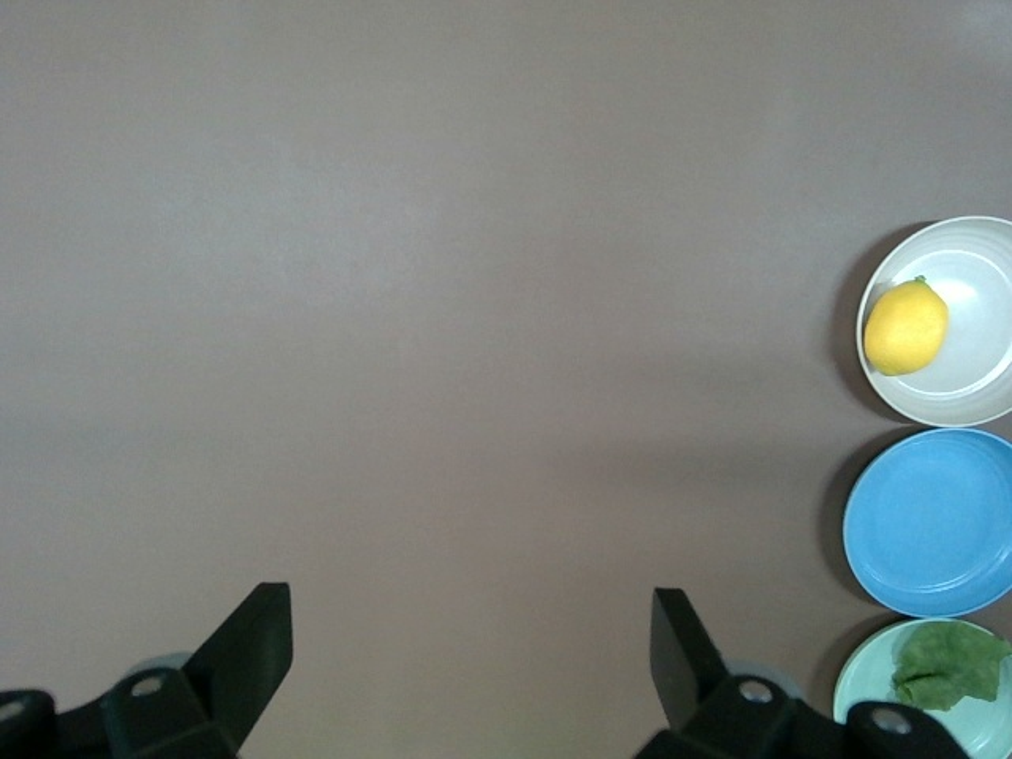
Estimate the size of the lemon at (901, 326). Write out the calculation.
True span: about 7.0 cm
Edge pixels: (876, 301), (933, 358)
Span in pixels = sqrt((933 - 876)^2 + (358 - 301)^2) = 81 px
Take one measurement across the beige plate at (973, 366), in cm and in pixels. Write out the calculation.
True span: about 19.2 cm
Edge pixels: (933, 223), (933, 426)
Span in pixels = 426 - 223 = 203 px
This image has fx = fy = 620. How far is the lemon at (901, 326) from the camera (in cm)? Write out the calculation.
Depth = focal length * true span / span in pixels = 620 * 7.0 / 81 = 53.6 cm
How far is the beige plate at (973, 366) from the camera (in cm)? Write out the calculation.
Depth = focal length * true span / span in pixels = 620 * 19.2 / 203 = 58.6 cm
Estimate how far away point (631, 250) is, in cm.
58.4
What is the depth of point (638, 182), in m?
0.57
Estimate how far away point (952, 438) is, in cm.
59.7
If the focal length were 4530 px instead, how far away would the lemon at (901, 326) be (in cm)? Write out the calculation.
Depth = focal length * true span / span in pixels = 4530 * 7.0 / 81 = 391.5 cm
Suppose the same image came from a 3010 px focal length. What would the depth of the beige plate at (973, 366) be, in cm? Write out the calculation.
Depth = focal length * true span / span in pixels = 3010 * 19.2 / 203 = 284.7 cm
